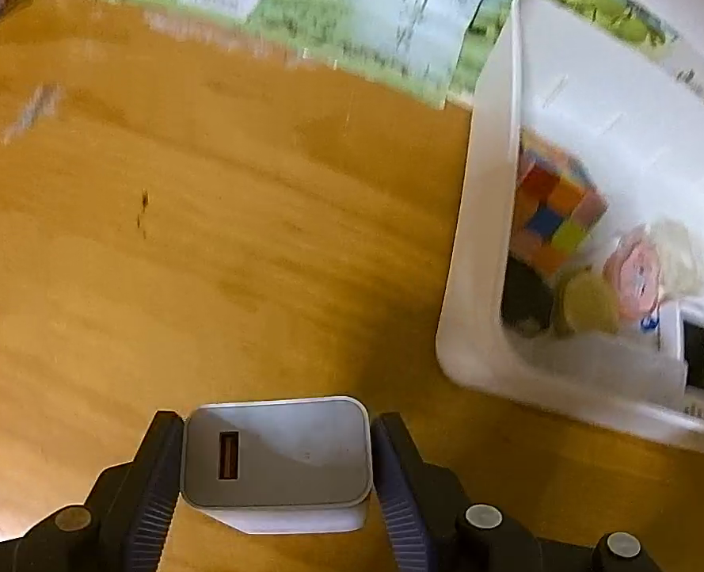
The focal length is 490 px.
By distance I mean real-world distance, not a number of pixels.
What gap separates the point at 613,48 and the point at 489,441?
27.3cm

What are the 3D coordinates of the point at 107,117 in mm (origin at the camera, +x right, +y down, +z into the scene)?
(-151, -109, 266)

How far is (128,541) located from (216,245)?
205mm

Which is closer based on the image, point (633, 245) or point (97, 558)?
point (97, 558)

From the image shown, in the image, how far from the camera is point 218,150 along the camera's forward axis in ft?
0.90

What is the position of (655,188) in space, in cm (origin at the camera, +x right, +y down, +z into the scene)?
(26.5, -8.3, 35.4)

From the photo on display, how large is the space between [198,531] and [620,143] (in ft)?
1.34

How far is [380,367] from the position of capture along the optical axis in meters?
0.26

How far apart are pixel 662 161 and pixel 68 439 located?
0.48m

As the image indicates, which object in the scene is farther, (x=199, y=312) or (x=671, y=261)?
(x=671, y=261)

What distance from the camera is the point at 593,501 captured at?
265 mm

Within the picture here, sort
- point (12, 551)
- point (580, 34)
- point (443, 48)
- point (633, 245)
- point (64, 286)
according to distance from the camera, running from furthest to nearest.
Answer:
point (443, 48), point (633, 245), point (580, 34), point (64, 286), point (12, 551)

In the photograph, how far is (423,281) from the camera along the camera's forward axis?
0.915 feet

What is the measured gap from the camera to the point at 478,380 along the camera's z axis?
24.0cm

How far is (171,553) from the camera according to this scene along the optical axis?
20.5 centimetres

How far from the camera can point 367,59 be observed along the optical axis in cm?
32.1

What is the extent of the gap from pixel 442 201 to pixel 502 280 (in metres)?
0.12

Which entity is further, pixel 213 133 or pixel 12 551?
pixel 213 133

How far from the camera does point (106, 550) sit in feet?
0.21

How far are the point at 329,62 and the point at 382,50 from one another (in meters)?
0.04

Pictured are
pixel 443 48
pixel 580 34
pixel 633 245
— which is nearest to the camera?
pixel 580 34

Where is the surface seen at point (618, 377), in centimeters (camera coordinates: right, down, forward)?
(14.1, 4.5, 22.3)

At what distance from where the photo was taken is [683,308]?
0.29m
